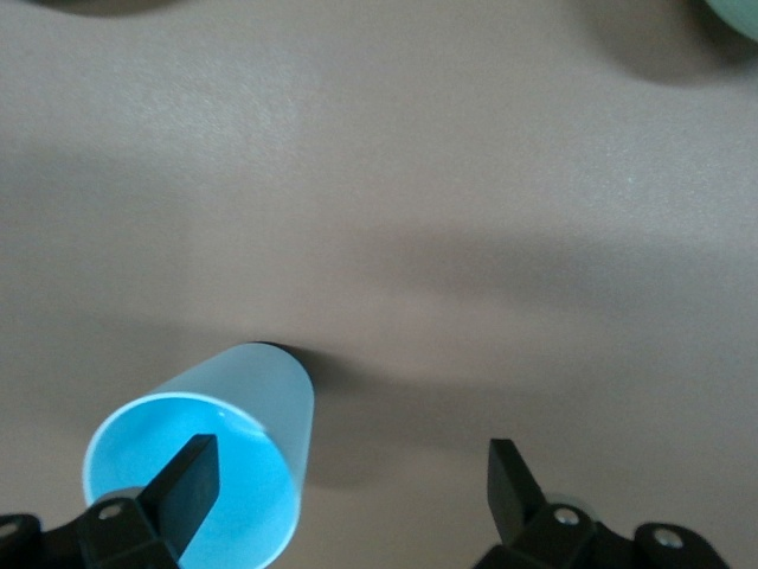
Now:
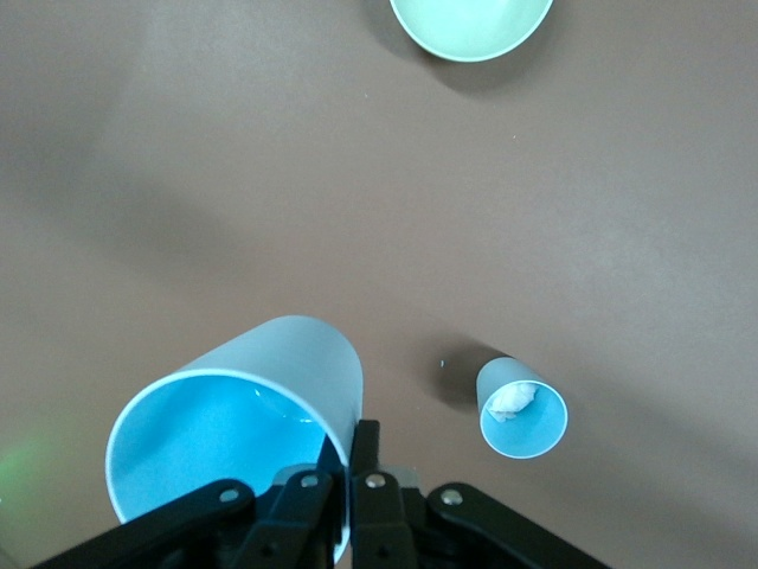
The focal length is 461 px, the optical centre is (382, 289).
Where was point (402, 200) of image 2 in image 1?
[740, 336]
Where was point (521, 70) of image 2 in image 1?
out of view
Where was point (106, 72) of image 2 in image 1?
[146, 313]
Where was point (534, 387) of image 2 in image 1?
out of view
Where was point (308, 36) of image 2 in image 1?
[492, 113]
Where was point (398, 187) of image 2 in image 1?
[728, 317]
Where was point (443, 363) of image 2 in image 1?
out of view
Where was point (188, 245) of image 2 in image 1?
[380, 533]
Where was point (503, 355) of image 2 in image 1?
out of view
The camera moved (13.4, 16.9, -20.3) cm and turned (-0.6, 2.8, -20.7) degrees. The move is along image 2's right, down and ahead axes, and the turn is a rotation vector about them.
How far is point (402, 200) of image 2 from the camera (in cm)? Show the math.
Match in image 1: (740, 336)
Lens distortion: small
Without the rotation = (740, 336) rotated by (0.6, -2.8, 20.7) degrees = (668, 445)
Shift in x = 668 - 402 = 266 px
Pixels from centre = 668 - 382 = 286 px
Depth = (focal length × move right - pixels from centre × move ahead) / shift = (461 × 13.4 - 286 × (-20.3)) / 266 = (6177.4 - (-5805.8)) / 266 = 11983.2 / 266 = 45.0 cm
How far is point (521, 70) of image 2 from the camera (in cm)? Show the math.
Match in image 1: out of view, so can't triangulate
Depth by eye ≈ 41.4 cm
